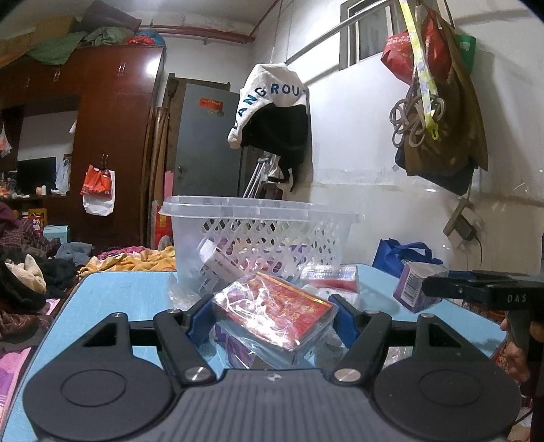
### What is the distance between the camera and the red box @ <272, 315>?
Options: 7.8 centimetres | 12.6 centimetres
12.6 centimetres

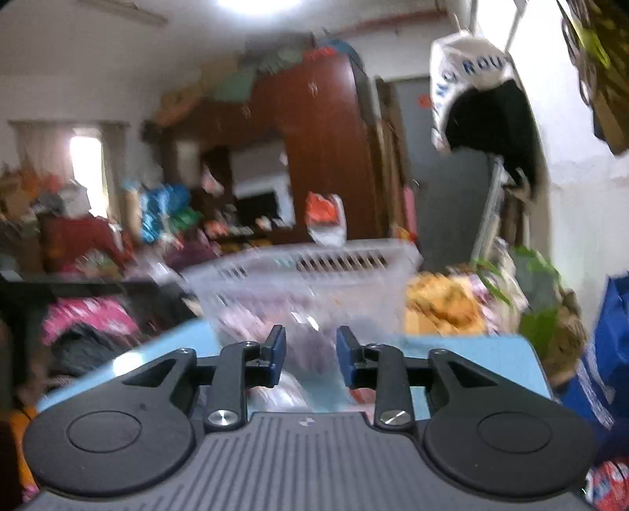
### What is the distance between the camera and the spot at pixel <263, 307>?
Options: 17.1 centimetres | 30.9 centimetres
30.9 centimetres

